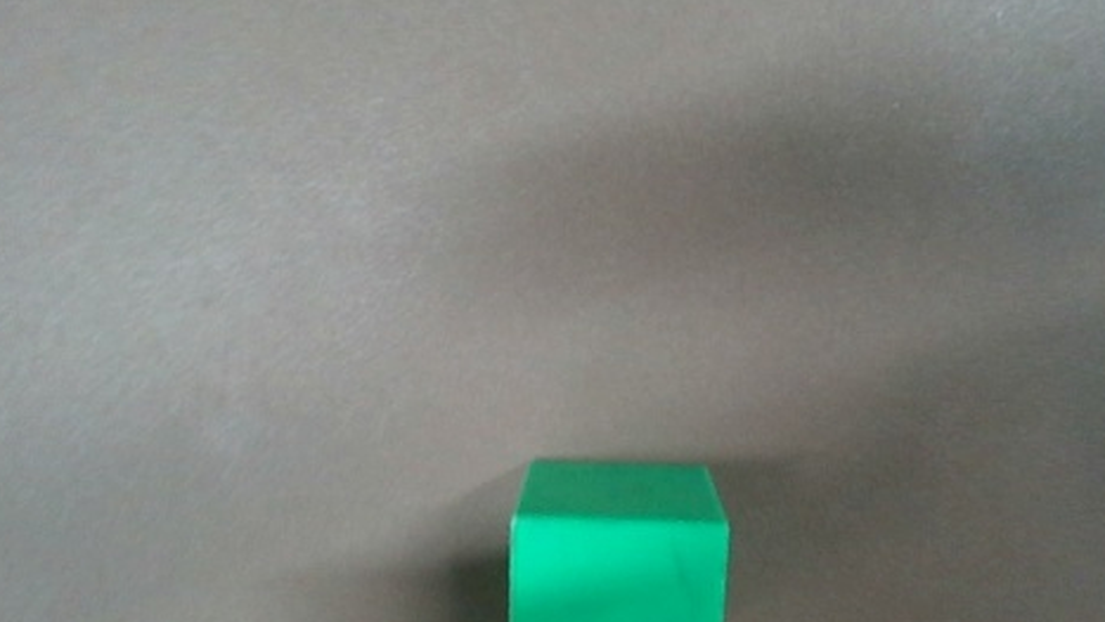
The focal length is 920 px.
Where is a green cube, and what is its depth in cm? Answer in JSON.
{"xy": [618, 545], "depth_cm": 14.1}
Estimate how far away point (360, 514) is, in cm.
18.4
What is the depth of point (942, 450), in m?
0.18
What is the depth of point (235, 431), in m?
0.18
